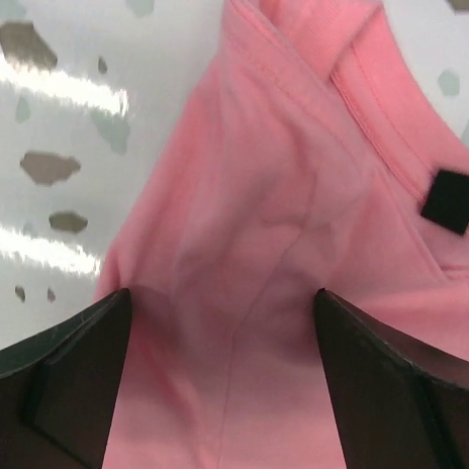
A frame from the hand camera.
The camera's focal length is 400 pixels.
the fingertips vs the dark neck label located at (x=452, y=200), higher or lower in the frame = lower
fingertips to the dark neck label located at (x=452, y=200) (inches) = 3.5
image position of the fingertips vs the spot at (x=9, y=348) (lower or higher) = higher
